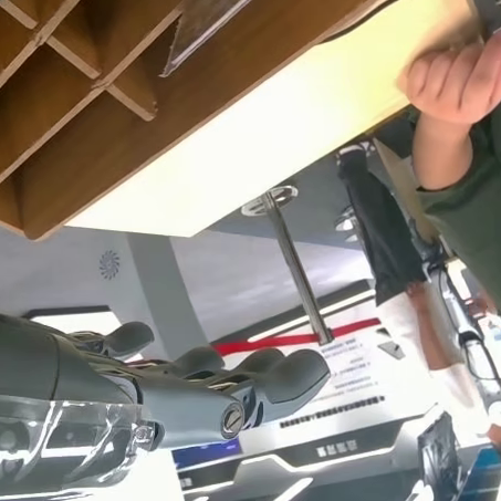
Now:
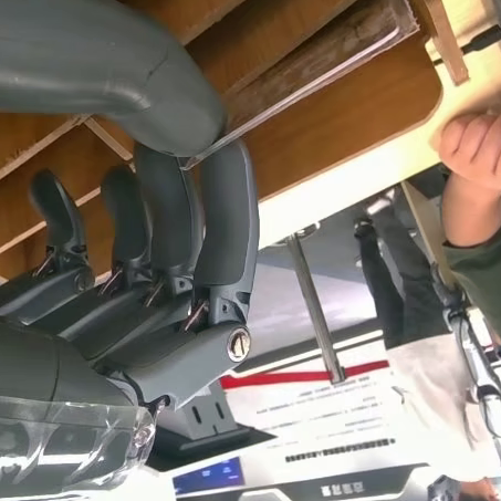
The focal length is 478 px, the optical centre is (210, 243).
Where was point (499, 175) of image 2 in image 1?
[464, 109]
